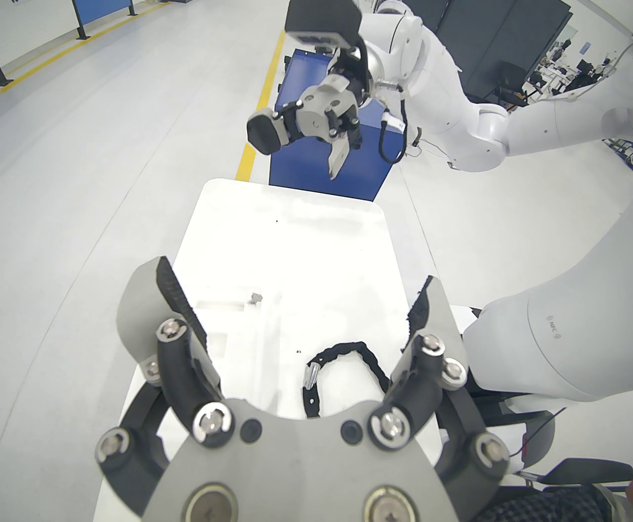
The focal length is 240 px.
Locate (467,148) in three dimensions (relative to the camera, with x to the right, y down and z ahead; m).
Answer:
(0.300, -0.213, 0.415)

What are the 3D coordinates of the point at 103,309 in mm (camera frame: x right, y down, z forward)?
(-890, 198, 1014)

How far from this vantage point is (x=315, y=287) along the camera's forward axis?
59.9cm

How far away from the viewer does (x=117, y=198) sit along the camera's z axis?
4.503ft

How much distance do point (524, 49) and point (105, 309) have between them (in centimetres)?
573.7

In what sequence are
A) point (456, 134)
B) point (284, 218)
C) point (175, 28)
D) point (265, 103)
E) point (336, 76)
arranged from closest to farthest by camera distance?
point (336, 76) < point (456, 134) < point (284, 218) < point (265, 103) < point (175, 28)

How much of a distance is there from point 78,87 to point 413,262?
3.324 meters

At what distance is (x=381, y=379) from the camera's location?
0.483m

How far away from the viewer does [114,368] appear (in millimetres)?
899

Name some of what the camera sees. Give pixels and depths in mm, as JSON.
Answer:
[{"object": "blue cabinet", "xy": [322, 168], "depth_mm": 795}, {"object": "key", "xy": [255, 297], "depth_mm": 511}]

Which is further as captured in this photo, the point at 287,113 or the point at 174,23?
the point at 174,23

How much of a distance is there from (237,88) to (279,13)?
400.7 centimetres

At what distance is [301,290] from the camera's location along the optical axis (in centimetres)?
58.8

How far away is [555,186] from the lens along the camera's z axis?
268.2cm

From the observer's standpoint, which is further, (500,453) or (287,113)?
(287,113)

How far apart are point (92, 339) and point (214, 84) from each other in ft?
8.710

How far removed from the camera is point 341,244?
0.698m

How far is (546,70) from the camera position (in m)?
4.867
